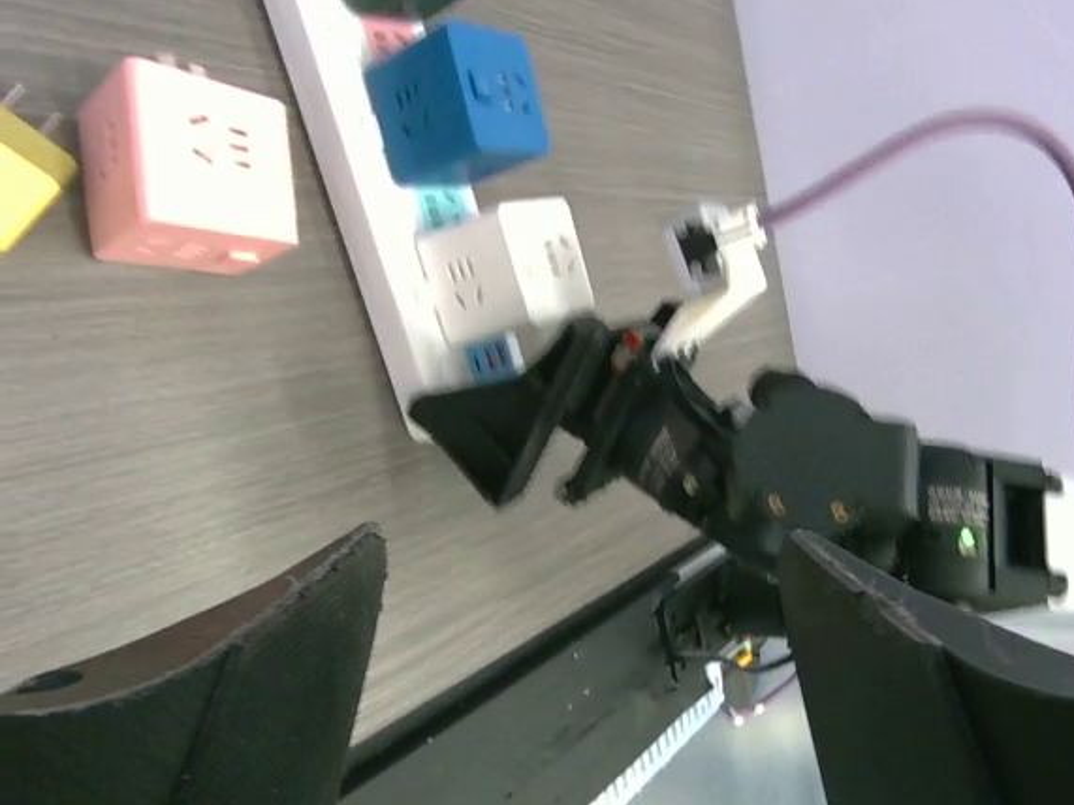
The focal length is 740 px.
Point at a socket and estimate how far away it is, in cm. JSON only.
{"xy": [343, 136], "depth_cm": 35.0}
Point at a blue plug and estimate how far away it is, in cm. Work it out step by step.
Pixel: (458, 98)
Edges: (380, 124), (534, 81)
Span in pixels = sqrt((534 - 380)^2 + (124 - 81)^2) = 160 px
Physical span: about 7.8 cm
Distance = focal length * physical span / span in pixels = 740 * 7.8 / 160 = 36.1 cm
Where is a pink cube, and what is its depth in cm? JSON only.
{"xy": [189, 166], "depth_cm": 26.5}
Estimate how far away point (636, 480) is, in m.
0.352
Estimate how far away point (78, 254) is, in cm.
28.6
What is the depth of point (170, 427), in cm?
30.8
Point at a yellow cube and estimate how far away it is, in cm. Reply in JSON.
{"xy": [29, 173], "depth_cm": 25.3}
